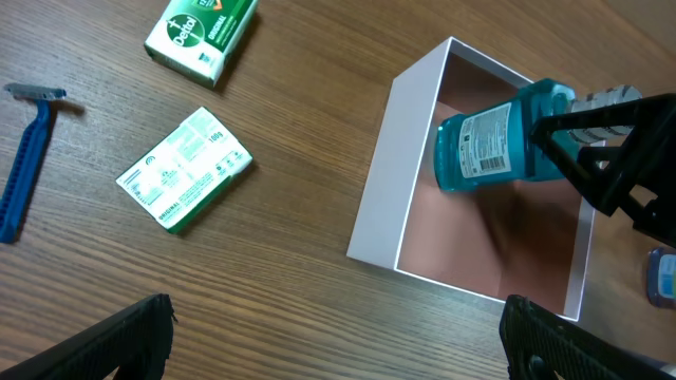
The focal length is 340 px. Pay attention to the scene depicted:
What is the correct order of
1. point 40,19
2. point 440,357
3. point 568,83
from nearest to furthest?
1. point 40,19
2. point 440,357
3. point 568,83

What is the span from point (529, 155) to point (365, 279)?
0.580 ft

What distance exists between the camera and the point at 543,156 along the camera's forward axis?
244 millimetres

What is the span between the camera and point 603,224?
1.474 ft

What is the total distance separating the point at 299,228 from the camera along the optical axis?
31.1 centimetres

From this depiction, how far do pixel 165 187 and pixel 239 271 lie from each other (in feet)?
0.302

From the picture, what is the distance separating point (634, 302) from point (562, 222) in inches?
9.75

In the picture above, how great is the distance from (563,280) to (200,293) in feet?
1.058

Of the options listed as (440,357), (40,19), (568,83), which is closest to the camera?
(40,19)

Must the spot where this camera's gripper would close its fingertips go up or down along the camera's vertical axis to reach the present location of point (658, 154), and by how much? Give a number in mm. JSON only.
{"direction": "up", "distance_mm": 52}

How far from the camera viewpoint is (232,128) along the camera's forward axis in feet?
0.976

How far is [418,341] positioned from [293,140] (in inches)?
9.19

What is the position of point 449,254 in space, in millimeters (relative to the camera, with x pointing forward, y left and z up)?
(361, -117, -68)

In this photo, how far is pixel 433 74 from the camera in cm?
27.5

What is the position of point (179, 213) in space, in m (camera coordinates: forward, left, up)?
(0.253, 0.118, -0.017)

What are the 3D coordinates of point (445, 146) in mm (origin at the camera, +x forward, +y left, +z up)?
(341, -106, 44)

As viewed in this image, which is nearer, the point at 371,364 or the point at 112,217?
the point at 112,217

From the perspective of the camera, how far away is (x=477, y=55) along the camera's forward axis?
0.283 m

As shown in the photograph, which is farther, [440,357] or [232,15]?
[440,357]

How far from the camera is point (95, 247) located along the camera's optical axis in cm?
25.6

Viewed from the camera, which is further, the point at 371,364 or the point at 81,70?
the point at 371,364

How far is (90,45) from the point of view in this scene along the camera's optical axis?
266mm

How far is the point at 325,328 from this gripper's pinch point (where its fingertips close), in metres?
0.235

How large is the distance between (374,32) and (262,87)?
0.135 meters

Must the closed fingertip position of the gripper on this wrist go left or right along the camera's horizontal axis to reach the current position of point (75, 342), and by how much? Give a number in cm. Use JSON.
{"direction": "left", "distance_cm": 5.0}

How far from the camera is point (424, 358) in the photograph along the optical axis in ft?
1.126

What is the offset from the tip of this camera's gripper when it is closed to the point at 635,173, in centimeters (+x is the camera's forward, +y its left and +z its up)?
(7.9, -15.4, 4.3)
